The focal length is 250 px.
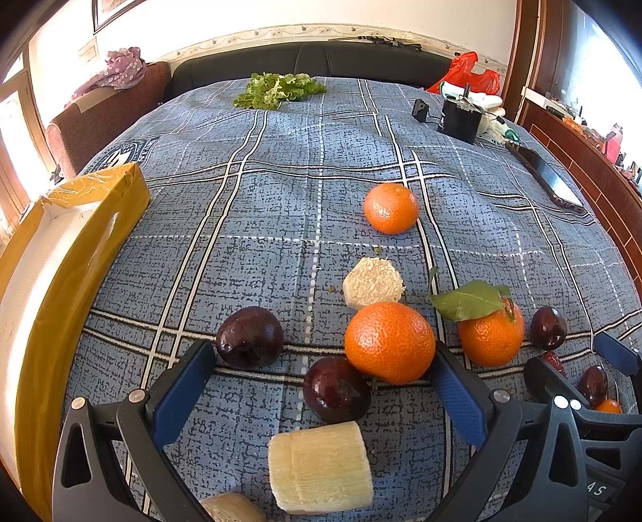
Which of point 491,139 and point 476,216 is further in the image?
point 491,139

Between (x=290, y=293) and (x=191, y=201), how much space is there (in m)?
0.122

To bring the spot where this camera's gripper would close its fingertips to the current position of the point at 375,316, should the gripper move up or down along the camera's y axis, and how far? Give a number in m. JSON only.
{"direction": "up", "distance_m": 0.018}

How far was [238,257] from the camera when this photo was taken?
0.478ft

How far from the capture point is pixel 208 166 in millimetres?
206

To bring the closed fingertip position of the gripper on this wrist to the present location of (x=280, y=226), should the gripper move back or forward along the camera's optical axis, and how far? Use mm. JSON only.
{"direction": "forward", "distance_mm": 28}

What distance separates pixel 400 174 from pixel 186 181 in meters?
0.193

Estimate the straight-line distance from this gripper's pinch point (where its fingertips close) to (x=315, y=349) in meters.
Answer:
0.018

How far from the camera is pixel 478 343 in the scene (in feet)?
0.304

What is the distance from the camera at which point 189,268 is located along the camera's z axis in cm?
13.9

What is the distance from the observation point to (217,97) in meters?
0.370

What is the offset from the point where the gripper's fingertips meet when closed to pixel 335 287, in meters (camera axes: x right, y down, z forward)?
(0.009, -0.026, 0.003)

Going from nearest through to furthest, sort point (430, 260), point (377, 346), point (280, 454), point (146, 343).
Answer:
1. point (280, 454)
2. point (377, 346)
3. point (146, 343)
4. point (430, 260)

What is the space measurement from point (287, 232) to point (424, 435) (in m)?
0.138

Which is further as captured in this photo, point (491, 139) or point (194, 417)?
point (491, 139)

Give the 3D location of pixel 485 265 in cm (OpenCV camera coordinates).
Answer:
(11.3, -0.4, 14.2)

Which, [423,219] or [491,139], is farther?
[491,139]

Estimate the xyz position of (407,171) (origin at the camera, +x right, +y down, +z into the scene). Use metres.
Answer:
(0.073, -0.083, 0.186)

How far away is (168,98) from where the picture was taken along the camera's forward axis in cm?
104.5

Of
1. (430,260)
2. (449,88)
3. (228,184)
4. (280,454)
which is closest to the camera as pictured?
(280,454)

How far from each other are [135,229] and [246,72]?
4.542 feet

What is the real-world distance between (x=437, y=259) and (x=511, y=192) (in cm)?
15.3

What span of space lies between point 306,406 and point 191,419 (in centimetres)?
5.5

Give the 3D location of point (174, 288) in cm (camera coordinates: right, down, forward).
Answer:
(-8.8, 1.1, 13.1)

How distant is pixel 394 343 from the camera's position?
8.2 cm

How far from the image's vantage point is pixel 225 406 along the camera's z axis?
9.4 cm

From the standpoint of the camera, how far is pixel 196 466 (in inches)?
2.91
